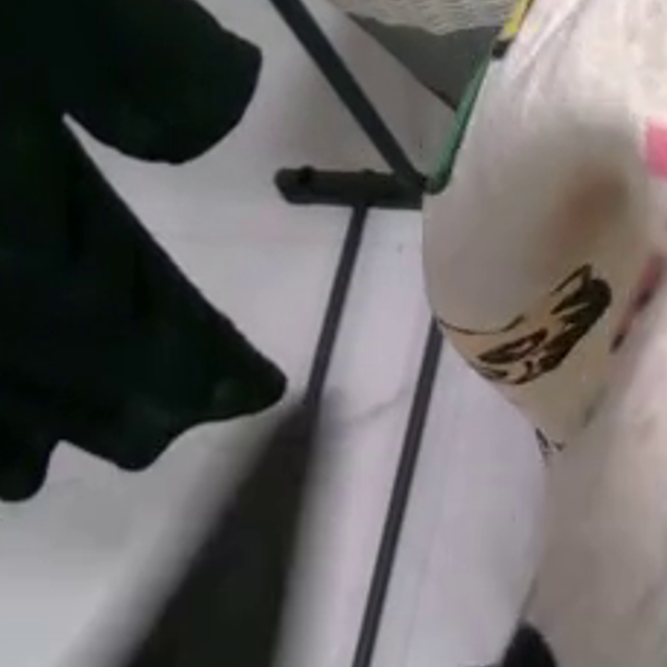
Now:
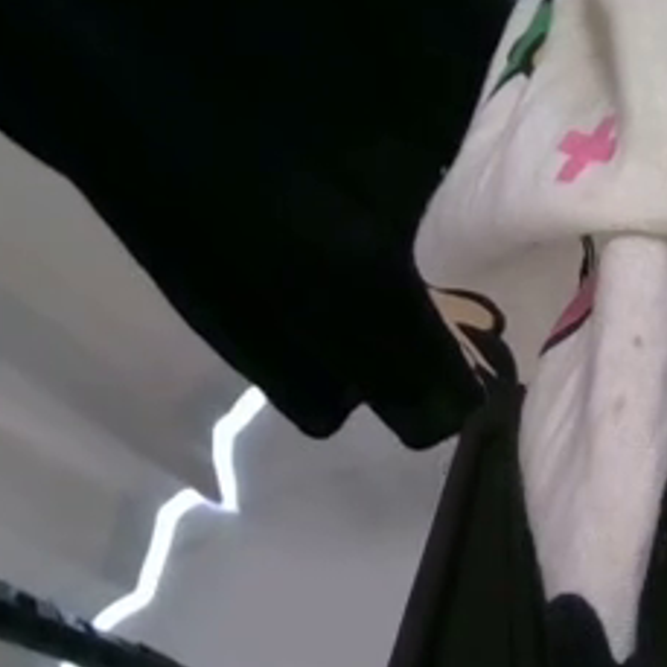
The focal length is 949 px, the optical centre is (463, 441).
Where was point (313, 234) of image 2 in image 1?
out of view
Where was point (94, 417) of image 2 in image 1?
out of view
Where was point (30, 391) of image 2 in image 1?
out of view
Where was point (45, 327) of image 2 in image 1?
out of view
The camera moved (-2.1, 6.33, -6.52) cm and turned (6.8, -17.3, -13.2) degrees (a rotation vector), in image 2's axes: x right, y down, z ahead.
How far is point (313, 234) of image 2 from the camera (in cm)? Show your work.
Match in image 1: out of view, so can't triangulate
Estimated depth ≈ 64.5 cm
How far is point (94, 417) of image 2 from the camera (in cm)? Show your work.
Match in image 1: out of view, so can't triangulate
Estimated depth ≈ 147.7 cm
